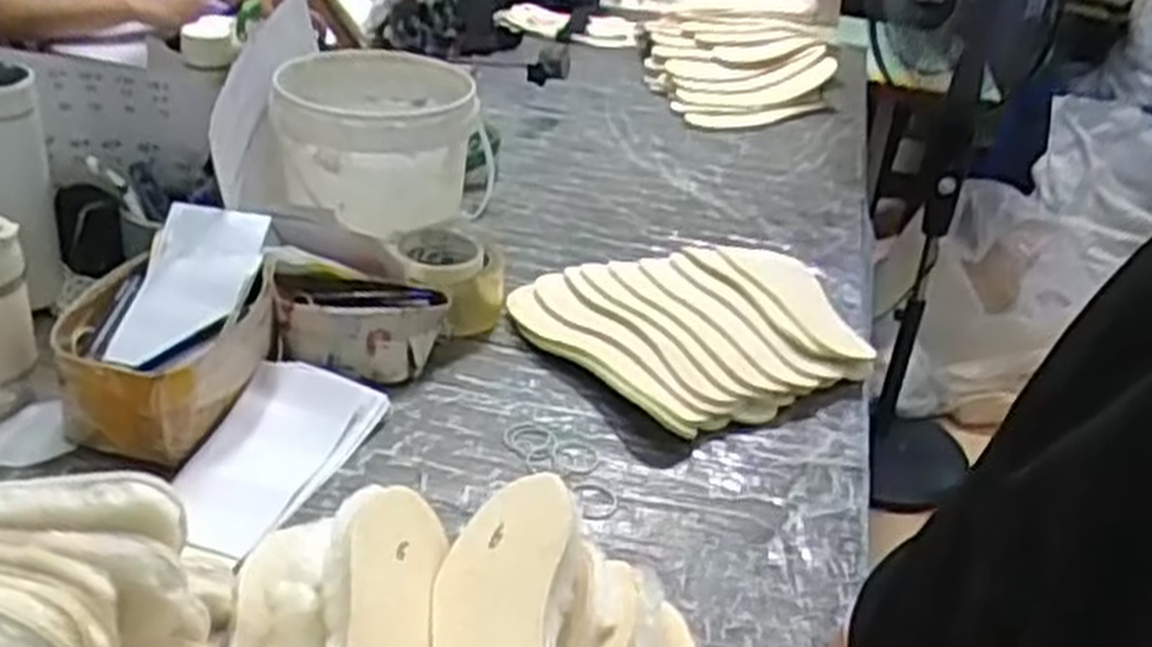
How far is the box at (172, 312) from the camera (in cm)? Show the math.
Endpoints: (268, 216), (73, 442)
Physical size: about 26.0 cm
Size in pixels = sqrt((268 - 73)^2 + (442 - 216)^2) = 298 px
Focal length: about 1070 px
Depth = focal length * physical size / size in pixels = 1070 * 26.0 / 298 = 93.4 cm
